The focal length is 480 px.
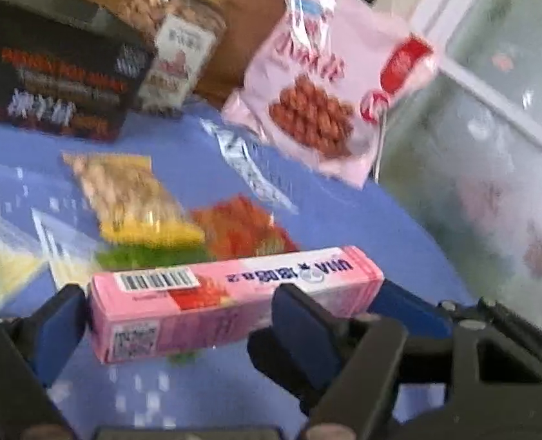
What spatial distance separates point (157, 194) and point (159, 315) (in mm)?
165

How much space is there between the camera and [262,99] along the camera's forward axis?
61.7 cm

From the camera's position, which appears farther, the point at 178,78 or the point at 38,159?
the point at 178,78

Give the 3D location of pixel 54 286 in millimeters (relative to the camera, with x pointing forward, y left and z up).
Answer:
(206, 99, -33)

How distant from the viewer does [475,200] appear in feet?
2.39

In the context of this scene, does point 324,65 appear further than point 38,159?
Yes

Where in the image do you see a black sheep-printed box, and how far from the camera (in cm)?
(2,69), 26.2 cm

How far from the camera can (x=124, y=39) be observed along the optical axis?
31.2 centimetres

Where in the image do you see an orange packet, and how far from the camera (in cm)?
(241,230), 34.8 cm

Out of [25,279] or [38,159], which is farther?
[38,159]

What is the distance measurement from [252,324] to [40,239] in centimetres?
12.8

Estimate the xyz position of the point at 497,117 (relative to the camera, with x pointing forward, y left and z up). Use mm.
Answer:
(706, -374, 155)

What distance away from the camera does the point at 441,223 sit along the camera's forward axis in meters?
0.77

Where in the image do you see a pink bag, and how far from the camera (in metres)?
(331, 88), 0.588 metres

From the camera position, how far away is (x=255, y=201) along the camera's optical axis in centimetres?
43.9

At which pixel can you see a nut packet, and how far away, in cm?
(131, 198), 27.2 cm

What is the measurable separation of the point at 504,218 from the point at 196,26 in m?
0.54

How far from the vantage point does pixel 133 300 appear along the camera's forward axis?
0.453 feet

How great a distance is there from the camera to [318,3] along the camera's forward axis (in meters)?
0.56

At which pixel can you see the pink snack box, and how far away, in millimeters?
(234, 297), 155 millimeters

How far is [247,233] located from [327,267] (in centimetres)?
16.5

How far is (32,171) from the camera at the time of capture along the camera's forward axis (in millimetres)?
258

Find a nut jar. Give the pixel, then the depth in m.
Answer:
(176, 43), 0.449 m
